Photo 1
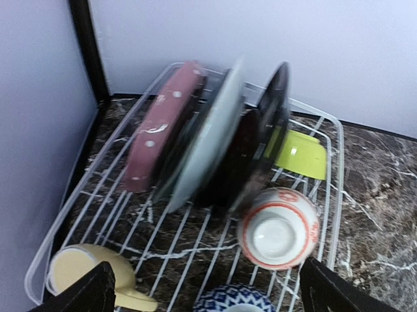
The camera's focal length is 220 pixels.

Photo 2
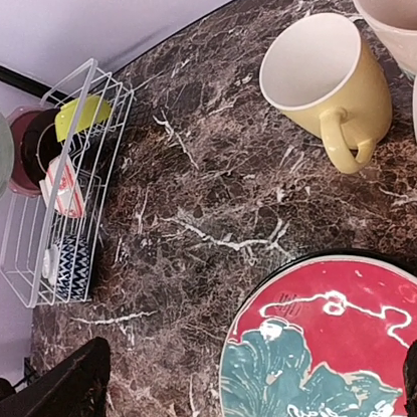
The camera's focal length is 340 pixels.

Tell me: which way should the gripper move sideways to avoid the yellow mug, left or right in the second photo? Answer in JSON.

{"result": "left"}

